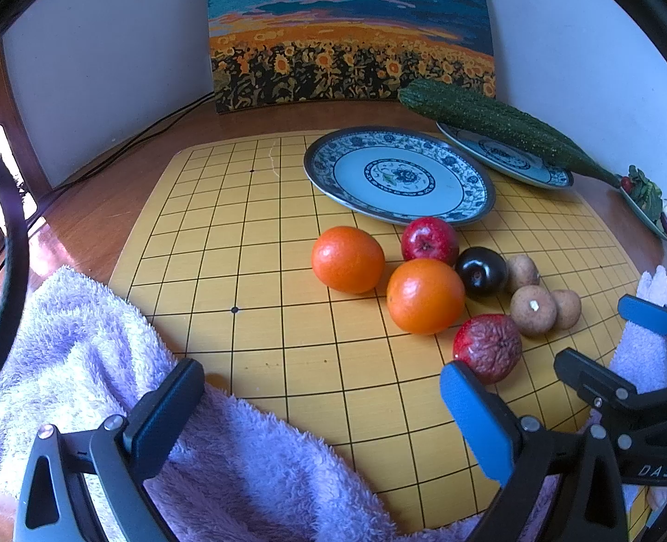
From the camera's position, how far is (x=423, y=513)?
0.242ft

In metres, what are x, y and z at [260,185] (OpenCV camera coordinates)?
(-0.055, -0.066, 0.205)

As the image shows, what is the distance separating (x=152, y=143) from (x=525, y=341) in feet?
1.457

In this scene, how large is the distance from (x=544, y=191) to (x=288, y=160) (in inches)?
10.24

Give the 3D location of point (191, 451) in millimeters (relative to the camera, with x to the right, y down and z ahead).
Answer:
(-52, 66, 79)

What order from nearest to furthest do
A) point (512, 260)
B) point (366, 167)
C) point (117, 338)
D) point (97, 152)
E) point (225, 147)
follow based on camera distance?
point (117, 338) → point (512, 260) → point (366, 167) → point (225, 147) → point (97, 152)

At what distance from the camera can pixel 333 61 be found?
0.339 metres

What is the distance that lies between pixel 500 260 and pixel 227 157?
0.239m

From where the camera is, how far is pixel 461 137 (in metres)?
0.276

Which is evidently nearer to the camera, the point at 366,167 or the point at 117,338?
the point at 117,338

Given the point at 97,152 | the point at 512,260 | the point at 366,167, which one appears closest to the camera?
the point at 512,260

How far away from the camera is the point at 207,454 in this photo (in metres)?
0.080

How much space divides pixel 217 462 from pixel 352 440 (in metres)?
0.052

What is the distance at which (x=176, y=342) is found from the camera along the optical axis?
119 millimetres

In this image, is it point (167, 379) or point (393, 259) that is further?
point (393, 259)

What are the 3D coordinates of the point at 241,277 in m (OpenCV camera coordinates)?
(-0.049, 0.003, 0.146)

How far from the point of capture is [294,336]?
125 millimetres

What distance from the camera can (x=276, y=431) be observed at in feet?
0.291

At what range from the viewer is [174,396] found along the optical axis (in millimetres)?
76

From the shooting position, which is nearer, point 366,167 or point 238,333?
point 238,333

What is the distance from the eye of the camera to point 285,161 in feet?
0.755

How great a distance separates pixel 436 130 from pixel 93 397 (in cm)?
39.3

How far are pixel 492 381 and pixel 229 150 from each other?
280mm
